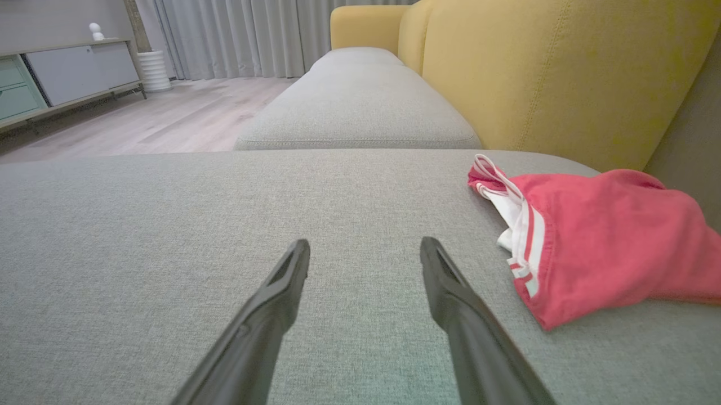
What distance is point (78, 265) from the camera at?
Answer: 207 mm
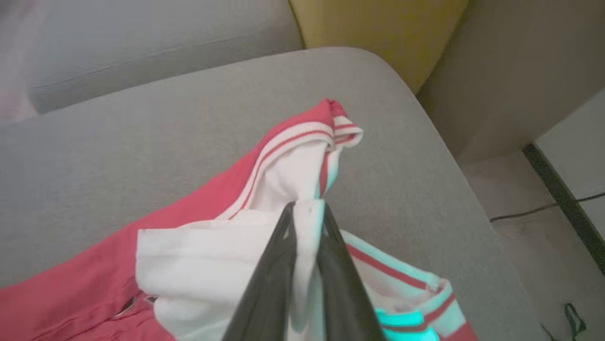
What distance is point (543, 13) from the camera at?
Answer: 318 mm
